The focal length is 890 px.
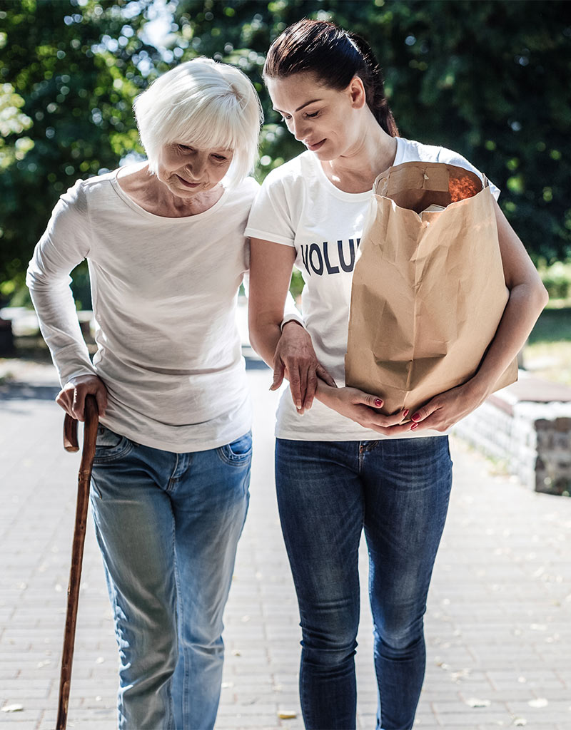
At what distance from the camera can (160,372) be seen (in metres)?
2.57

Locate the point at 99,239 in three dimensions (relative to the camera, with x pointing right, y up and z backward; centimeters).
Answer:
(-52, 36, -250)

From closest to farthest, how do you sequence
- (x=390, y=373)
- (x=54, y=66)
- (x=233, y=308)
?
(x=390, y=373), (x=233, y=308), (x=54, y=66)

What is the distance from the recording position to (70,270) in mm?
2635

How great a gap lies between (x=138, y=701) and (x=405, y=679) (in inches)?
30.6

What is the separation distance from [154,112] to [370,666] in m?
2.76

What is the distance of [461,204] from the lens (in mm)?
2035

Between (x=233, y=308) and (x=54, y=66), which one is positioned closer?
(x=233, y=308)

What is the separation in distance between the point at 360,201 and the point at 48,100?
16005 mm

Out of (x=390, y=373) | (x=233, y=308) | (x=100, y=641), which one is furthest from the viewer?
(x=100, y=641)

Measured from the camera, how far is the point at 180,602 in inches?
108

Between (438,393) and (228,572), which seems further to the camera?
(228,572)

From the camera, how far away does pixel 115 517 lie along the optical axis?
2490 mm

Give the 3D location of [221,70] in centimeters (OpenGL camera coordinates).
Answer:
(-18, 81, -245)

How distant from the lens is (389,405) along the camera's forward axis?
223 centimetres

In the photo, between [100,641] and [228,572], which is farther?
[100,641]

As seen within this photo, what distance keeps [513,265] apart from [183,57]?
13.2 meters

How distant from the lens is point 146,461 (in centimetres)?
253

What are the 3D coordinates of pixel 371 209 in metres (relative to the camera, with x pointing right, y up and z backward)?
(0.21, 0.37, -2.12)

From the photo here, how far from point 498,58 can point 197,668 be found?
1079 cm

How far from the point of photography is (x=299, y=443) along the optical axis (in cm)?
250

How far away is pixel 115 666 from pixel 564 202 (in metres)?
12.3

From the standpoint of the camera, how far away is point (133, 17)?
61.2ft
